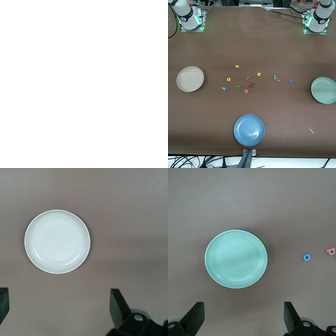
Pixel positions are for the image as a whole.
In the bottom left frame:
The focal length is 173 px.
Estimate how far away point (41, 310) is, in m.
0.587
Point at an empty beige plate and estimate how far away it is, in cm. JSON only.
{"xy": [57, 241], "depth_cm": 54.0}
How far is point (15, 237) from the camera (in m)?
0.545
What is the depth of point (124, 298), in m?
0.576
